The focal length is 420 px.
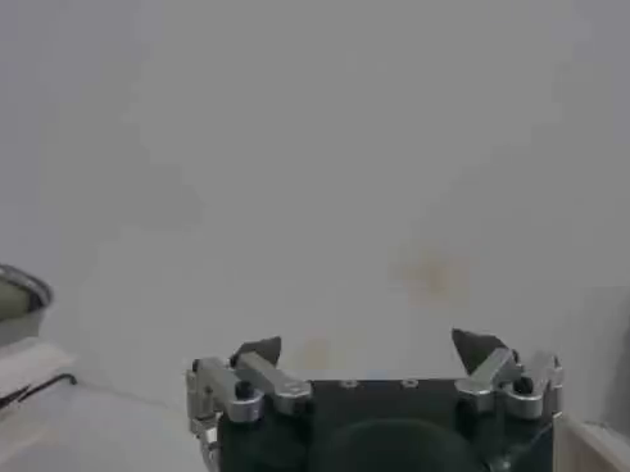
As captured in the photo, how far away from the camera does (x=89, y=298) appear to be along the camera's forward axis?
69.9 cm

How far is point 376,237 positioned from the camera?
0.665 meters

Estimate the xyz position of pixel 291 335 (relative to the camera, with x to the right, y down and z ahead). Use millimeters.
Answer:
(-36, 160, 679)

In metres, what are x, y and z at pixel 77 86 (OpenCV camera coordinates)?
(-0.376, -0.238, 0.697)

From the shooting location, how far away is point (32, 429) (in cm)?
36.7

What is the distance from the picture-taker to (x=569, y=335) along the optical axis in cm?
65.5

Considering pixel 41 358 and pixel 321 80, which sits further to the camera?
pixel 321 80

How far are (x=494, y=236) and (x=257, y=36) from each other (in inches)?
19.42

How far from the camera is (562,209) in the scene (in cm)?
64.7

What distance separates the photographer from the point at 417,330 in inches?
26.24

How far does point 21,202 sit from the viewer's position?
0.707m

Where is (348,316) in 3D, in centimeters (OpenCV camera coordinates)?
(5.5, 12.9, 67.2)

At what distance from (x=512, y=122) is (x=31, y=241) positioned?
2.610 feet

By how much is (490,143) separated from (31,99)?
0.738m

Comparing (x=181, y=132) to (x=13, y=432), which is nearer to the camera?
(x=13, y=432)

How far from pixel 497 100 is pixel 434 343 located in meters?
0.402

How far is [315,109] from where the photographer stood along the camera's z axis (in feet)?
2.181

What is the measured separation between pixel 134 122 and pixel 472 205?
1.826 feet

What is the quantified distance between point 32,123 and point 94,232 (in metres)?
0.200

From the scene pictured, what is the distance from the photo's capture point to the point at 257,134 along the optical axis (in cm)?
67.3
